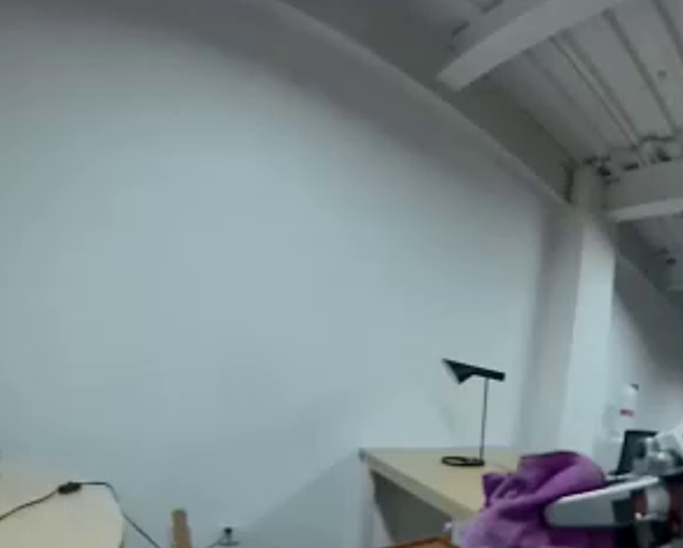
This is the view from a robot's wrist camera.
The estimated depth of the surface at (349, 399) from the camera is 1.52 m.
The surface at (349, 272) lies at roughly 1.63 m from the camera.
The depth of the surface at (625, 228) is 2.66 m.
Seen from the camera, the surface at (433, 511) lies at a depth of 1.53 m.
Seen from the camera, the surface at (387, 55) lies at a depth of 1.70 m.
